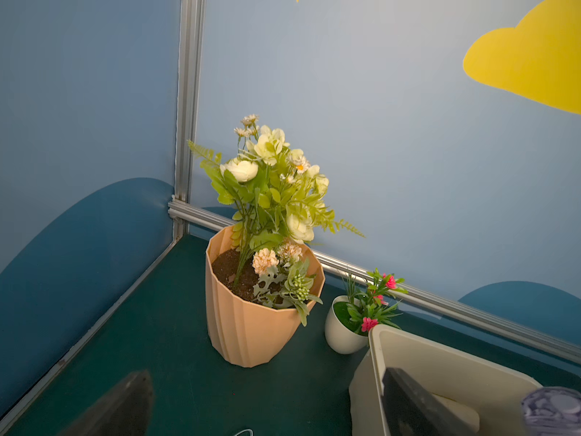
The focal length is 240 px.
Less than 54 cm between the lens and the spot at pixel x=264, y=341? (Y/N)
Y
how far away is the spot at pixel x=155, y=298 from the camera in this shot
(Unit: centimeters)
44.9
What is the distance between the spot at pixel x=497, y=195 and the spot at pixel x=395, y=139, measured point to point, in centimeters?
22.4
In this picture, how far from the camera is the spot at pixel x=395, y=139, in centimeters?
50.4
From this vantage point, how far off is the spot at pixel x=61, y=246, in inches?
12.5
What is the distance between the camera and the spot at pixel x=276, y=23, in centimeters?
44.9
